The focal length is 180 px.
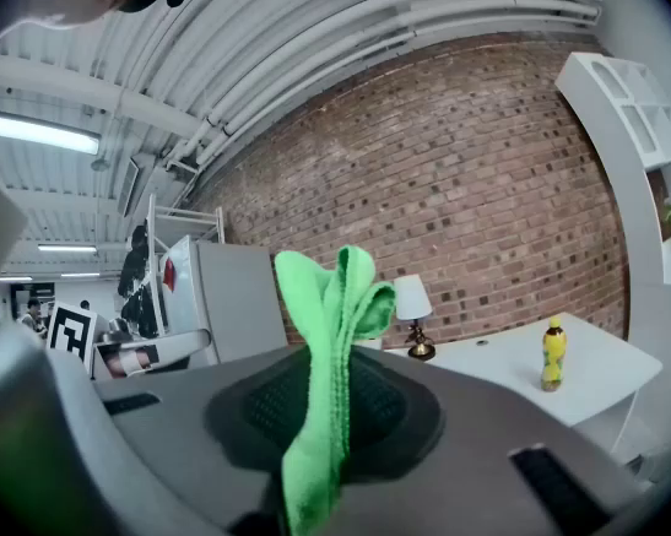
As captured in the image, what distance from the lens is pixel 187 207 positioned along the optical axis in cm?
196.7

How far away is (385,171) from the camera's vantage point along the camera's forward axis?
929 mm

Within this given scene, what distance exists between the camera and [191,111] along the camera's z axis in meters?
1.12

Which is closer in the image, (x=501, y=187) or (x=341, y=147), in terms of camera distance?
(x=501, y=187)

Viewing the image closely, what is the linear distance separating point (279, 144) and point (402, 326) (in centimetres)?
156.1

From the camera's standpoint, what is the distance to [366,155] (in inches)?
38.20

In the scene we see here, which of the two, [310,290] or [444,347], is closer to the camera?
[310,290]

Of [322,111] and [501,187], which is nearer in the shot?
[501,187]

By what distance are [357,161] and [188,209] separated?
88.92 inches

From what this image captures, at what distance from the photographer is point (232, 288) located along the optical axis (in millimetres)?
911

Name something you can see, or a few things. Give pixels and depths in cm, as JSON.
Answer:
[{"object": "bright green cloth", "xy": [331, 304], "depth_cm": 10.3}]

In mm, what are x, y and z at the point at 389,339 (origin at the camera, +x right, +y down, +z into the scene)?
(295, 393, 973)

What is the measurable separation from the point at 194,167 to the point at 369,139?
1.83 metres

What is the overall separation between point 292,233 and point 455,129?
117.5cm

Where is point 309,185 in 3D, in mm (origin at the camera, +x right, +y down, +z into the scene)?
(-170, -541, 1141)

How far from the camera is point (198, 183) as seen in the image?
184.1 cm

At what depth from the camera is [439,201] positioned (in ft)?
2.71

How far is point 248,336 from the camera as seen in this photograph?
933 millimetres
